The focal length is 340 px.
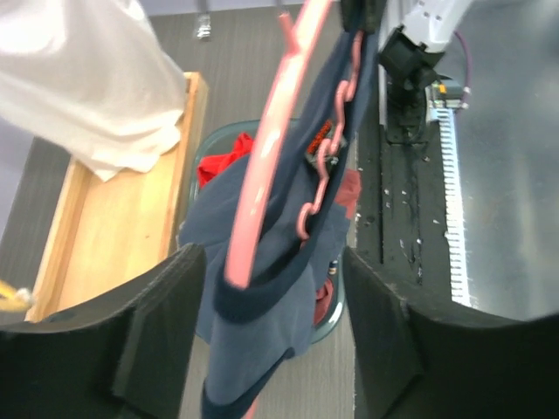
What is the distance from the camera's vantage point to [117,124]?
0.611 meters

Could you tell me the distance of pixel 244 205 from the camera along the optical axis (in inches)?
5.95

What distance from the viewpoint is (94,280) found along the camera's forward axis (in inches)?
24.55

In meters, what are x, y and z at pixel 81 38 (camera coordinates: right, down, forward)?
(-0.272, -0.236, 0.464)

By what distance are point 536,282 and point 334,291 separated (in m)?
0.312

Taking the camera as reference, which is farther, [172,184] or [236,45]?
[236,45]

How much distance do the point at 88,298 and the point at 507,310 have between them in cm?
69.3

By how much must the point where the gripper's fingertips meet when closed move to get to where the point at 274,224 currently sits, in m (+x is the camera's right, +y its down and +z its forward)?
(0.000, -0.010, 0.067)

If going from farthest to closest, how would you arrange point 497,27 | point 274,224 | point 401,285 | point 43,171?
point 43,171, point 497,27, point 274,224, point 401,285

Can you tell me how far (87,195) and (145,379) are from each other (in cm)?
70.1

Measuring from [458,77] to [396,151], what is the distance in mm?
195

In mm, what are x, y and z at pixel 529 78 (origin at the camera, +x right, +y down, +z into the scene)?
(454, -241, 617)

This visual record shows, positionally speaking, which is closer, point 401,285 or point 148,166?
point 401,285

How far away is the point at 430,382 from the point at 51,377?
0.219 feet

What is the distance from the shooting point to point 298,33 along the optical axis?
0.513ft

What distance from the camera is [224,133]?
59.5cm

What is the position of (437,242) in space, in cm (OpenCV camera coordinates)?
(25.3, 5.0, 55.2)

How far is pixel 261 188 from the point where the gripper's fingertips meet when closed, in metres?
0.029

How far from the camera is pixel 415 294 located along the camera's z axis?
91 millimetres

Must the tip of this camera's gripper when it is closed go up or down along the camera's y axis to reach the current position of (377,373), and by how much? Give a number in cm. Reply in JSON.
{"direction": "down", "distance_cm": 2.8}

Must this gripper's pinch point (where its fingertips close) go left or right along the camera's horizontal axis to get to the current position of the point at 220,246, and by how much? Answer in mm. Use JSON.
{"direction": "left", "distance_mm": 75}

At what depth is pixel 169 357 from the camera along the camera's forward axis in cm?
10.0

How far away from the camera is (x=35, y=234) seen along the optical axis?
681mm

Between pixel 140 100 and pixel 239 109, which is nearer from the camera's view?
pixel 140 100

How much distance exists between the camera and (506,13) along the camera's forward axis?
668mm

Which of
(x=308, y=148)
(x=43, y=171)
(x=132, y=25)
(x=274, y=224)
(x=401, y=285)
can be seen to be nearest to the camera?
(x=401, y=285)

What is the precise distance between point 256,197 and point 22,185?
2.590 feet
